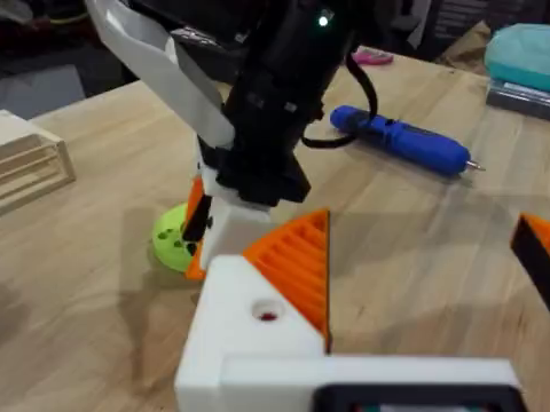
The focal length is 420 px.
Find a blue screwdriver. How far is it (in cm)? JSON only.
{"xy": [425, 148], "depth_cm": 53.7}
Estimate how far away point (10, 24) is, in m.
1.189
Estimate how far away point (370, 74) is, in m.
0.832
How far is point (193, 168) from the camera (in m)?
0.513
